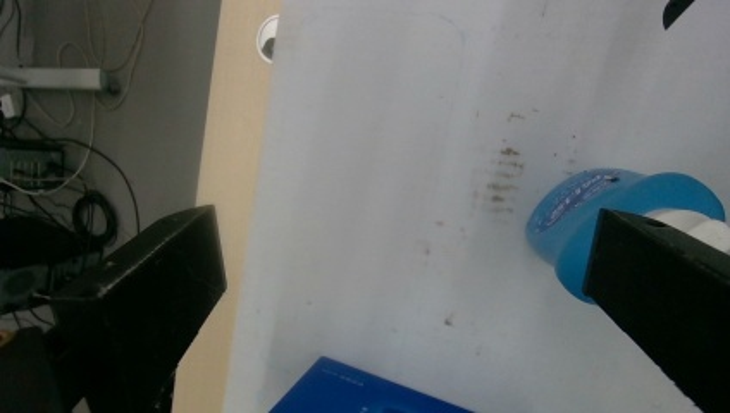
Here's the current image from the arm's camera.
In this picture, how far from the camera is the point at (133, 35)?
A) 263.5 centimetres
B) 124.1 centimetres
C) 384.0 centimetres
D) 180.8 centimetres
B

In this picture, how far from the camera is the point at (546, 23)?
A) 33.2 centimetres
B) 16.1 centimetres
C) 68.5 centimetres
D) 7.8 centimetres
A

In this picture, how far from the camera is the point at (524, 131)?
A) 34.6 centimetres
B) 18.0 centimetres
A

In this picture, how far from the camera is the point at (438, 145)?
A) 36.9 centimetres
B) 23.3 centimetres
A

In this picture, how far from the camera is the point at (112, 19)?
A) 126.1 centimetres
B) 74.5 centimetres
A

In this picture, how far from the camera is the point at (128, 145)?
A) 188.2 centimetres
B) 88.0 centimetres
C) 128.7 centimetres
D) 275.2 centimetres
C

